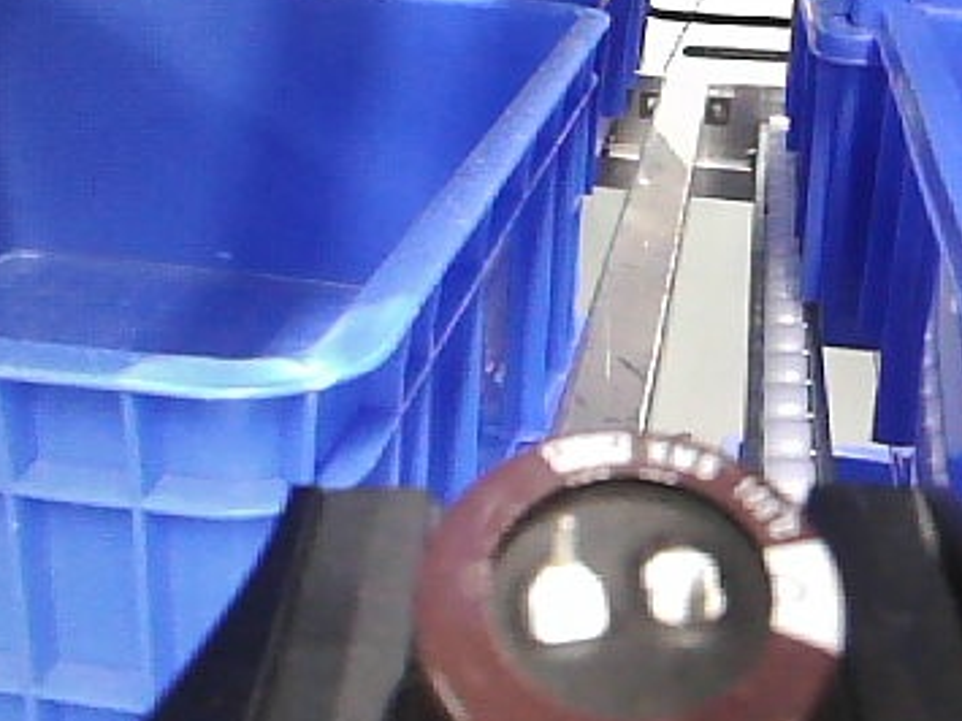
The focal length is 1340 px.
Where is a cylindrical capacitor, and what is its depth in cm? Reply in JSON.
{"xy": [632, 622], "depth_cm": 8.4}
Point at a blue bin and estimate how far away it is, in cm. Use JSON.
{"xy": [139, 248], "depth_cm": 68.4}
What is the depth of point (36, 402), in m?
0.246
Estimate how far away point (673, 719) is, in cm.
7.8
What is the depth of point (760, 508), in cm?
9.0
